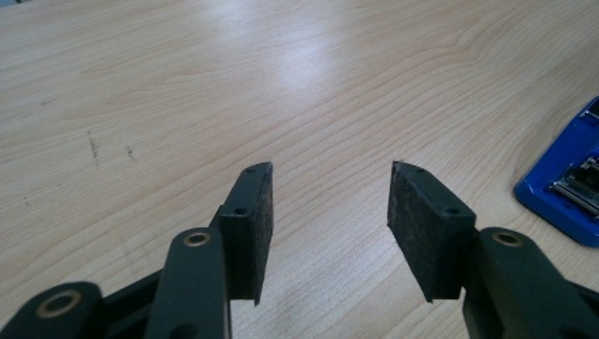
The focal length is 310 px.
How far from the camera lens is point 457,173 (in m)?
0.194

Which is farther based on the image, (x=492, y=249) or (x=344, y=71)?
(x=344, y=71)

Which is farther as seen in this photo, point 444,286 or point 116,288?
point 116,288

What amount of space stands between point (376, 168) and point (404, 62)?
0.124 m

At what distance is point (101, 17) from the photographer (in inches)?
12.68

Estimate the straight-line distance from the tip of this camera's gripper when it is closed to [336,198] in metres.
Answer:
0.073

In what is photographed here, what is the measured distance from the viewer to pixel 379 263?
16.0 centimetres

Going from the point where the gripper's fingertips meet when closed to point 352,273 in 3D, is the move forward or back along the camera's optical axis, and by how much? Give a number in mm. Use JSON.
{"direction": "forward", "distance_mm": 43}

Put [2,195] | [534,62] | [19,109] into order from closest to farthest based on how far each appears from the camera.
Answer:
[2,195] → [19,109] → [534,62]

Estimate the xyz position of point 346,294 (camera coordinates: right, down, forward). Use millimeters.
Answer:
(23, 61, 151)

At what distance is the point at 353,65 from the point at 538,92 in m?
0.148

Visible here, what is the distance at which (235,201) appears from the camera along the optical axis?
8.0cm

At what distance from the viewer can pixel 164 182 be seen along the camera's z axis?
19.3 cm

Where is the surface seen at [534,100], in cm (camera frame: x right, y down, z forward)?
(18.2, -5.3, 23.5)

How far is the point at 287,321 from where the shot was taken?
14.4cm

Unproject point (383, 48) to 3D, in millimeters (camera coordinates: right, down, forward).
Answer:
(77, -112, 282)

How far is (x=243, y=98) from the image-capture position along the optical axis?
24.1cm

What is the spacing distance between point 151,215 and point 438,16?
0.326m

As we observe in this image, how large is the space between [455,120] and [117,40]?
12.30 inches

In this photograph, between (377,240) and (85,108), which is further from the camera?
(85,108)

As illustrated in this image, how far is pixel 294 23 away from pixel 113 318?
0.308m

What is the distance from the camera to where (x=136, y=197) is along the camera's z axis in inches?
7.35

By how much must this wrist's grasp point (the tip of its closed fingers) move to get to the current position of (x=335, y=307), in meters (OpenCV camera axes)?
(0.008, 0.059, 0.033)

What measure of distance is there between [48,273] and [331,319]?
0.147 m

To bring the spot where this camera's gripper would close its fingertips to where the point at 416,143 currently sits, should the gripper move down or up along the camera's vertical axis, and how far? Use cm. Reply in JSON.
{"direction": "up", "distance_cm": 2.6}

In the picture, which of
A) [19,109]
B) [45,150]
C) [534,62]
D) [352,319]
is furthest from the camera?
[534,62]

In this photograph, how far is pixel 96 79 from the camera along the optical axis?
0.258 m
